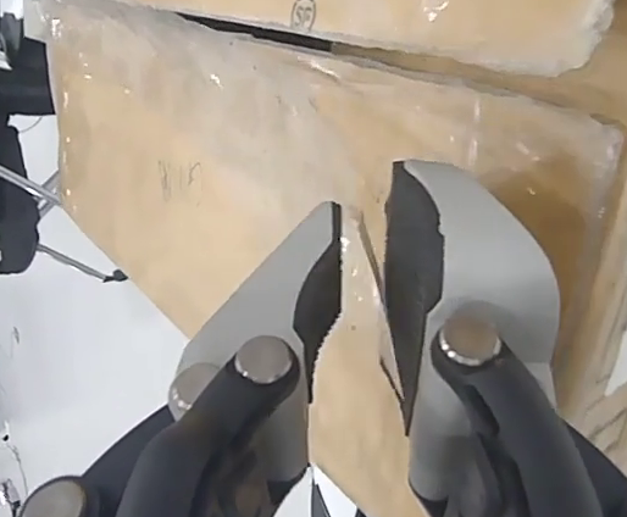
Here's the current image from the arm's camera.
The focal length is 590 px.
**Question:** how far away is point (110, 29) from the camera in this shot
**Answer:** Depth: 23.0 centimeters.

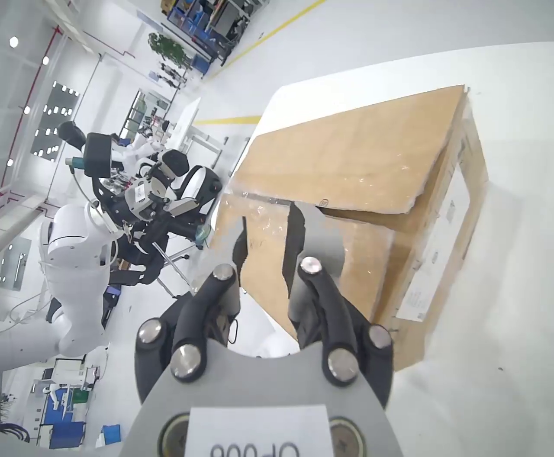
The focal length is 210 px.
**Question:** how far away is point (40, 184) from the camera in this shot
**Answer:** Depth: 567.0 centimeters.

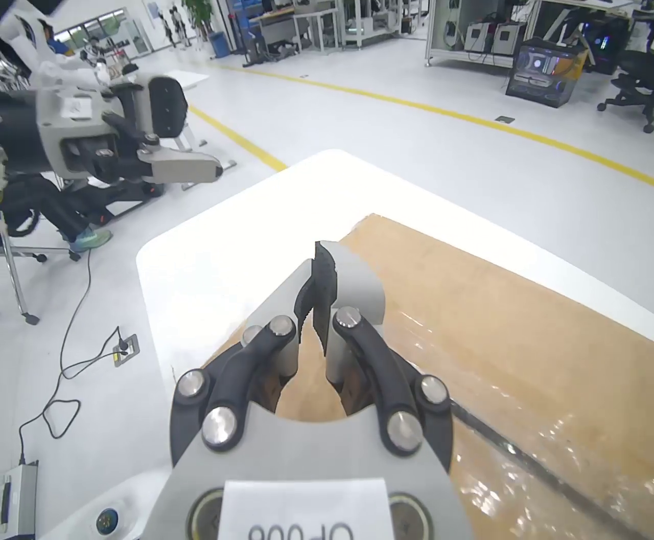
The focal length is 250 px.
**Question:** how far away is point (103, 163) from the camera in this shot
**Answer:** Depth: 16.9 centimeters.

